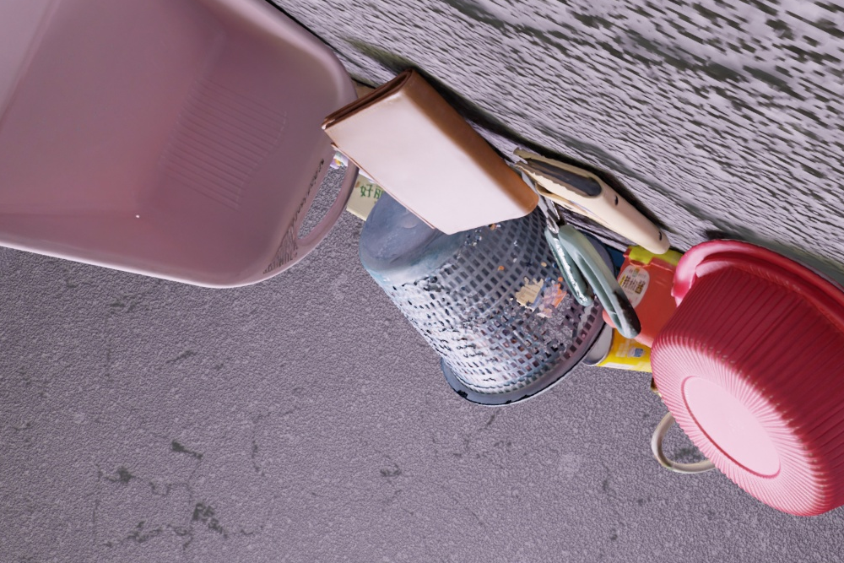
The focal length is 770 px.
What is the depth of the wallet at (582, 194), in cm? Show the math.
Edge pixels: (515, 162), (668, 242)
Actual span ≈ 12.2 cm
Span in pixels = sqrt((668 - 515)^2 + (242 - 162)^2) = 173 px
Distance from the camera = focal length * actual span / span in pixels = 770 * 12.2 / 173 = 54.3 cm
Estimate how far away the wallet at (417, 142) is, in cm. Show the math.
Edge pixels: (368, 93), (498, 223)
Actual span ≈ 13.1 cm
Span in pixels = sqrt((498 - 368)^2 + (223 - 93)^2) = 184 px
Distance from the camera = focal length * actual span / span in pixels = 770 * 13.1 / 184 = 54.8 cm
